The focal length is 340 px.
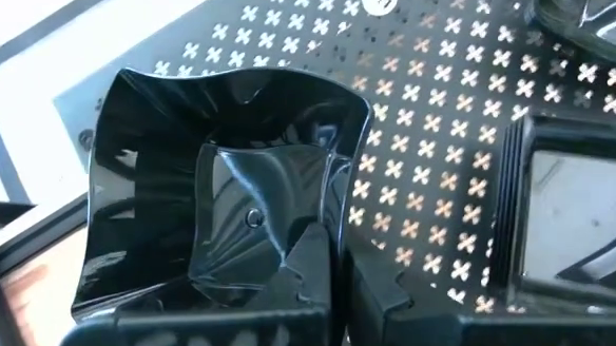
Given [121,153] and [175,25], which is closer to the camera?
[121,153]

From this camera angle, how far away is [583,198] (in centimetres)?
26.8

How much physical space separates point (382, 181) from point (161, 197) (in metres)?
0.191

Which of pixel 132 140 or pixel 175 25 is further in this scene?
pixel 175 25

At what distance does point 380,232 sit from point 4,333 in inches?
13.10

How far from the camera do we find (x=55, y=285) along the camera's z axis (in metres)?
0.304

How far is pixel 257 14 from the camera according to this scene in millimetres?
322

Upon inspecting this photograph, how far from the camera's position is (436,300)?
0.203 ft

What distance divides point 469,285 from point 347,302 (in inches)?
8.77

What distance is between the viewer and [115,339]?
0.036 metres

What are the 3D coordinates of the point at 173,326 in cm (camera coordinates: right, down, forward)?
(-1.4, 1.6, 3.5)

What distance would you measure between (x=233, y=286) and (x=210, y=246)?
0.020 meters

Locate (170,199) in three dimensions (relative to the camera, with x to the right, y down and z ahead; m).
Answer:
(-0.059, 0.012, 0.146)

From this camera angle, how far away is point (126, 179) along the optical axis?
13.8 cm

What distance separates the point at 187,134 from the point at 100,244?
5.4 centimetres

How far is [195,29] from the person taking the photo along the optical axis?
1.076ft

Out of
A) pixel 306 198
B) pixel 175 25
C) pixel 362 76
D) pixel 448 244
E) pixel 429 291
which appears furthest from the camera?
pixel 175 25

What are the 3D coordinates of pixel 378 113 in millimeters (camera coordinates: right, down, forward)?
(61, -52, 298)

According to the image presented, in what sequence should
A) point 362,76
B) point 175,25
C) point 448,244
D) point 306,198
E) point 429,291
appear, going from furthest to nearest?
1. point 175,25
2. point 362,76
3. point 448,244
4. point 306,198
5. point 429,291

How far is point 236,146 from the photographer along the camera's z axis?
0.141 m

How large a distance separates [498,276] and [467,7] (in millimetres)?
231

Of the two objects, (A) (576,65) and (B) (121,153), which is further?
(A) (576,65)

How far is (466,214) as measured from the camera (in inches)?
10.90
